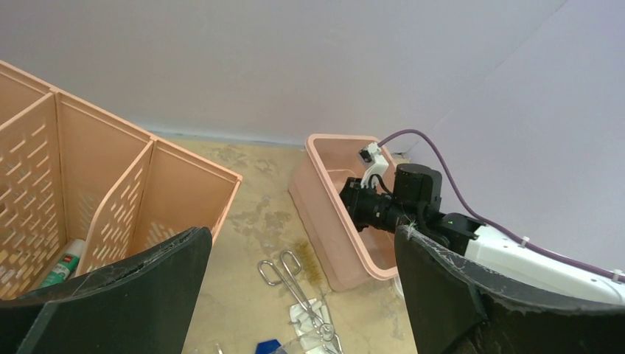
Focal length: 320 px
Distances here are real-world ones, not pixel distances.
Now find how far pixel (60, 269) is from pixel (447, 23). approx 76.8 cm
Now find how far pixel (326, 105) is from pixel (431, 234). approx 39.5 cm
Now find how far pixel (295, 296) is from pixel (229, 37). approx 44.3 cm
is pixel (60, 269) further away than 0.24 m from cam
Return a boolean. true
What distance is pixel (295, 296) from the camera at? Maybe 54.4 cm.
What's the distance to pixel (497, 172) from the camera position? It's about 81.9 cm away.
